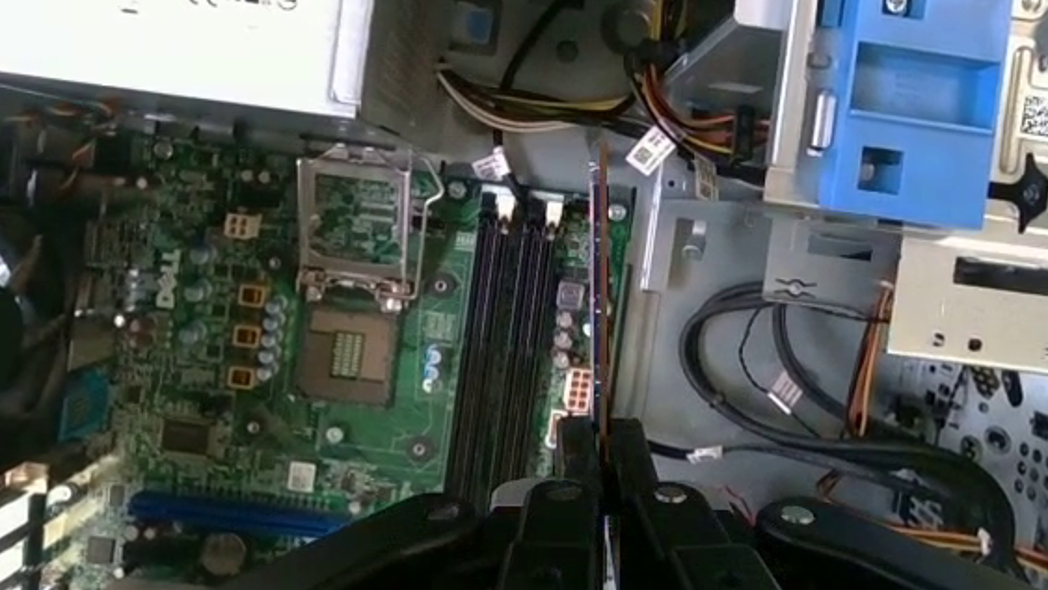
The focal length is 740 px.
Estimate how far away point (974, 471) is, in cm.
28.6
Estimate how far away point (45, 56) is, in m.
0.185
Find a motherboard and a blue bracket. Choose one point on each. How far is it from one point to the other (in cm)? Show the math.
Motherboard: pixel (302, 330), depth ≈ 32.8 cm
Blue bracket: pixel (918, 4), depth ≈ 18.2 cm
Offset in the image plane ≈ 22.8 cm
Depth offset = 32.8 - 18.2 = 14.6 cm
Straight-line distance = √(offset in the image plane² + depth offset²) = √(22.8² + 14.6²) = 27.1 cm
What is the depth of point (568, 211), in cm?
33.0
